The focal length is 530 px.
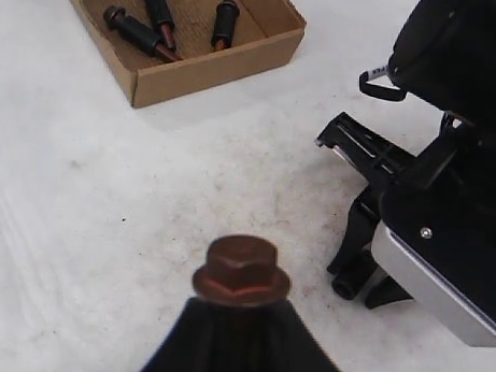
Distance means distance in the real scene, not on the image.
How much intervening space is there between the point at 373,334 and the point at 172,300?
136mm

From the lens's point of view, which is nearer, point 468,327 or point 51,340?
point 468,327

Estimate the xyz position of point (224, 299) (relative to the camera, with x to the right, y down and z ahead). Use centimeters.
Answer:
(-0.5, 2.2, 10.2)

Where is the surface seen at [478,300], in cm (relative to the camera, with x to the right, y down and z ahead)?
(9.7, 4.9, 23.1)

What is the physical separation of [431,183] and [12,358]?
0.794 feet

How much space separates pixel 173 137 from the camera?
1.315 ft

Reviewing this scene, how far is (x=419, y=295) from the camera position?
0.797 ft

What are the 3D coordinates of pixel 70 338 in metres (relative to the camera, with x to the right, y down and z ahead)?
(-0.103, 0.089, 0.306)

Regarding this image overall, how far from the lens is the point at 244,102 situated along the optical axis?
17.19 inches

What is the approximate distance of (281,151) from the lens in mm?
420

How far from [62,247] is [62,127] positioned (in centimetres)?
9.6

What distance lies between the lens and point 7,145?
361mm

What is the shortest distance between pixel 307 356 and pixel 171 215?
282mm

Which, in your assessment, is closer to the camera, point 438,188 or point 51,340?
point 438,188

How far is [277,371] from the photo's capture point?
0.088m

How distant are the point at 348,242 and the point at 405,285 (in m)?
0.097

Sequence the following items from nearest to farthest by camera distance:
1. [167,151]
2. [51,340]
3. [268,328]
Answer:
[268,328]
[51,340]
[167,151]

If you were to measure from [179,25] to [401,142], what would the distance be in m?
0.216

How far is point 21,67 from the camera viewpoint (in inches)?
15.71

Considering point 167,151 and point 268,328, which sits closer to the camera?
point 268,328

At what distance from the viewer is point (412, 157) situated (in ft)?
1.074

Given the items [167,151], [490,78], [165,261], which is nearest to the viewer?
[490,78]

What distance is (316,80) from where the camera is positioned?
1.547ft
